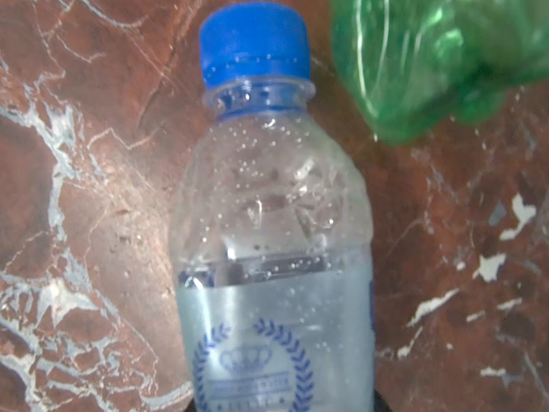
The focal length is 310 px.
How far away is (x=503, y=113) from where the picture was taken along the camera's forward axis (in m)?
0.12

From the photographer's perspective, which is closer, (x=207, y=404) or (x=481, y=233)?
(x=207, y=404)

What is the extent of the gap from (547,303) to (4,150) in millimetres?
227

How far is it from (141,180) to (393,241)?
10.4cm

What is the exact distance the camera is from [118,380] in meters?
0.13

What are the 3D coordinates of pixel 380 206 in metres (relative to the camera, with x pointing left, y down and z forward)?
(-0.042, 0.000, 0.124)

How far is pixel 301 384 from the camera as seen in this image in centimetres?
7.1

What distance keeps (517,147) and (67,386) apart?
0.21m

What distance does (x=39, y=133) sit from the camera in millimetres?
131

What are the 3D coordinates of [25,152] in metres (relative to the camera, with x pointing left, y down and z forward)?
(0.100, -0.020, 0.132)

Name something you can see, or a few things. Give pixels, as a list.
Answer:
- clear bottle (274, 280)

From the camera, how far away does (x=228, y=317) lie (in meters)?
0.07

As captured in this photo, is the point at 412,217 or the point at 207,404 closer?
the point at 207,404

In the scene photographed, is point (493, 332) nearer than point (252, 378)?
No

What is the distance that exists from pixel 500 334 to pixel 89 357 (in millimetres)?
171

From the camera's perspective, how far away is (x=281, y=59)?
0.09 meters

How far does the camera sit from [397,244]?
125mm

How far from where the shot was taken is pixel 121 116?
12.9 cm
